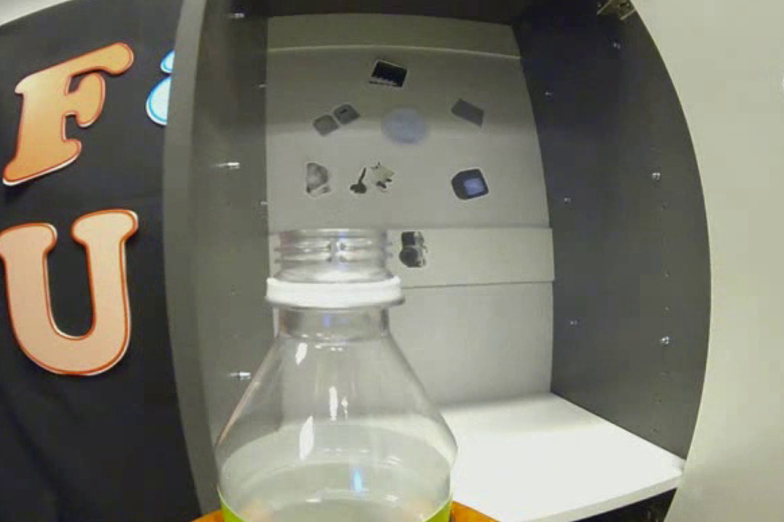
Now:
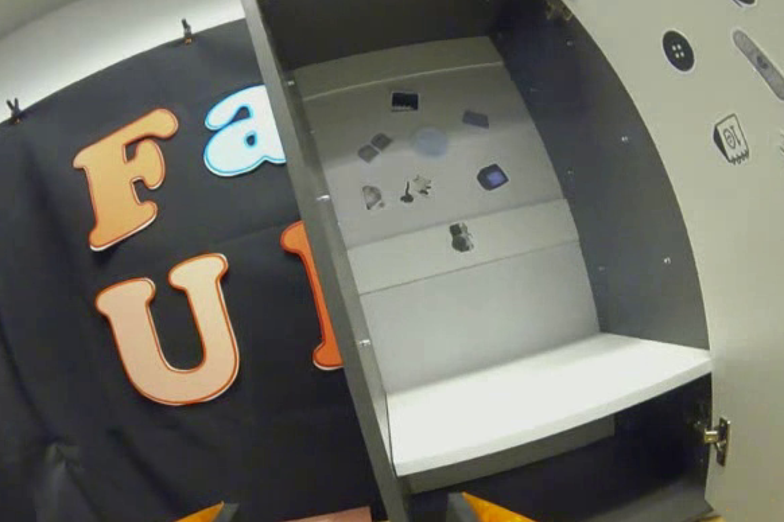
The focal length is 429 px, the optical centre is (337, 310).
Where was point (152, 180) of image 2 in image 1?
[85, 118]
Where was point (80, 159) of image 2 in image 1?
[23, 84]
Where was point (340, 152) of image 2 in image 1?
[291, 117]
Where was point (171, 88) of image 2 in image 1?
[141, 23]
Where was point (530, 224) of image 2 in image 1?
[500, 249]
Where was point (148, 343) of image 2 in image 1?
[39, 298]
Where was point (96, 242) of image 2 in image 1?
[9, 176]
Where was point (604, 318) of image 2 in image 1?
[558, 379]
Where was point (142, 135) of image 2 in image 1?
[92, 67]
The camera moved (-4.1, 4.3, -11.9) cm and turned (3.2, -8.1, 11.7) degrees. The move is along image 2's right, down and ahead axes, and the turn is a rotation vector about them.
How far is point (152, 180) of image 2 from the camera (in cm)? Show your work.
Match in image 1: (85, 118)
Lens distortion: too large to triangulate
Depth by eye ≈ 80.9 cm
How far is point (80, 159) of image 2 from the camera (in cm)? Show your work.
Match in image 1: (23, 84)
Lens distortion: too large to triangulate
Depth by eye ≈ 82.8 cm
